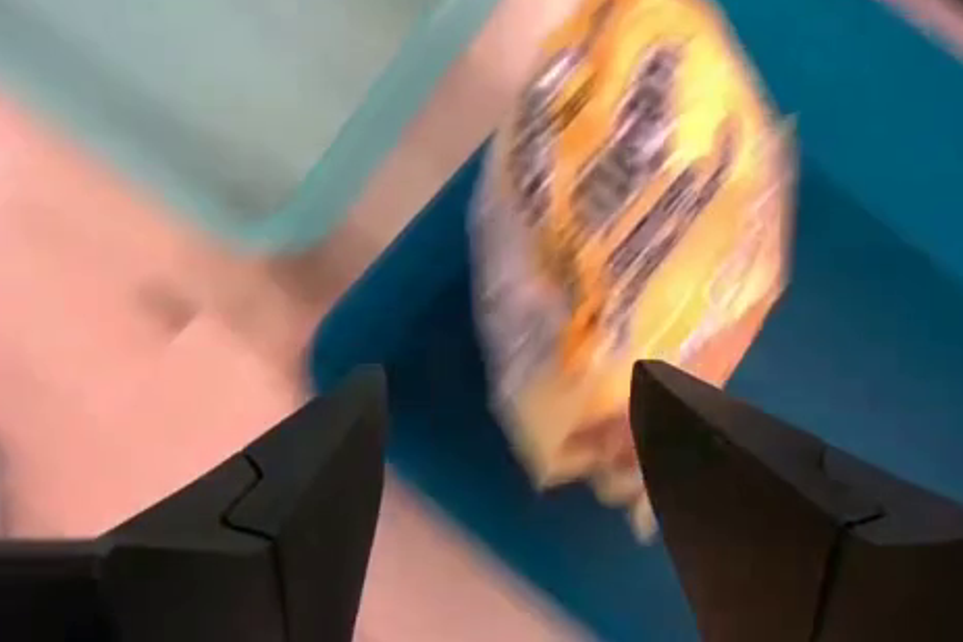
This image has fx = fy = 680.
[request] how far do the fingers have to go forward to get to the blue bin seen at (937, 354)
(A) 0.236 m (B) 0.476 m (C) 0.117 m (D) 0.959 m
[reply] (C)
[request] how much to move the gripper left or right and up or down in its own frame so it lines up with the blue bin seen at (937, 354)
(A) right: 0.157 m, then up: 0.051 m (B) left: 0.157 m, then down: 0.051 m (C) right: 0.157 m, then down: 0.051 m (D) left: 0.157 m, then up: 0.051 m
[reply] (C)
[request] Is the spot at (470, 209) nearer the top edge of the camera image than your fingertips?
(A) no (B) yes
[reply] (B)
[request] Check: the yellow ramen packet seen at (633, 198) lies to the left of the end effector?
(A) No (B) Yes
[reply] (A)
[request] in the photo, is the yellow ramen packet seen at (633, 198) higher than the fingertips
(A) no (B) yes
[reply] (B)
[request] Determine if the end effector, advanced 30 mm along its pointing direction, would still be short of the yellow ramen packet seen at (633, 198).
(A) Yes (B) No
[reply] (A)
